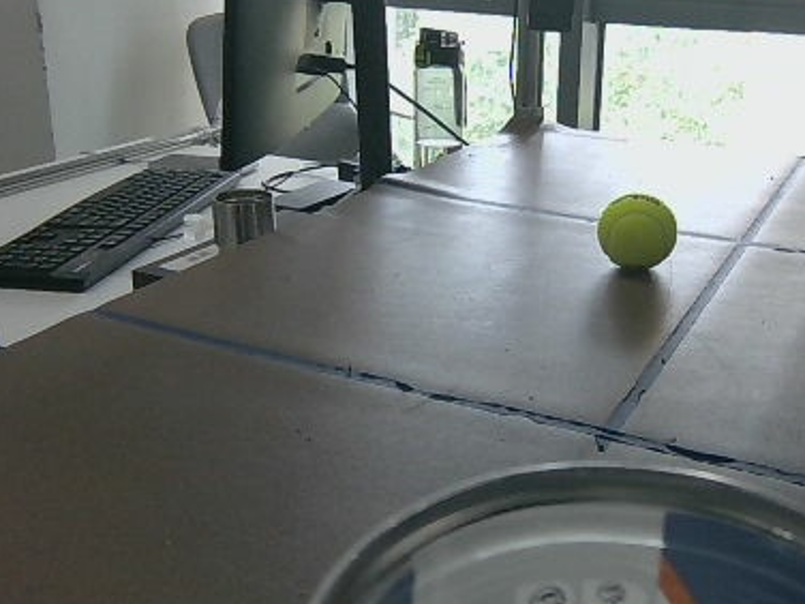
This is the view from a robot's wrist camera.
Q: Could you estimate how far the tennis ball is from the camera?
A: 81.7 centimetres
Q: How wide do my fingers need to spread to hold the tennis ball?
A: 6.4 centimetres
